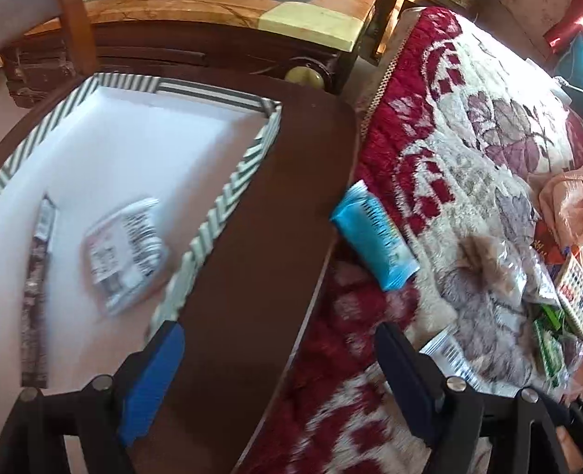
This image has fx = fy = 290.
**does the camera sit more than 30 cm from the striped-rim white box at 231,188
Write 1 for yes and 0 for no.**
0

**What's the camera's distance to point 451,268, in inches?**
8.8 in or so.

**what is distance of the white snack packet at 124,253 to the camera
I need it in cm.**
It's about 15.3 cm away.

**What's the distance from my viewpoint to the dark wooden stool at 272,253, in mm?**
Approximately 196 mm.

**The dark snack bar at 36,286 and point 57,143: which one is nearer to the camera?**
The nearer one is the dark snack bar at 36,286.

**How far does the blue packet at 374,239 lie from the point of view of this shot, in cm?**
19.6 cm or so.

